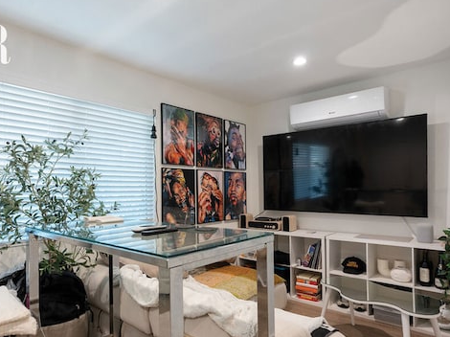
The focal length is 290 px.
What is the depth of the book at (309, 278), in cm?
344.8
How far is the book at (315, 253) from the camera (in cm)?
334.8
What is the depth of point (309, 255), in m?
3.412
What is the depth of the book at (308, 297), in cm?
338.1
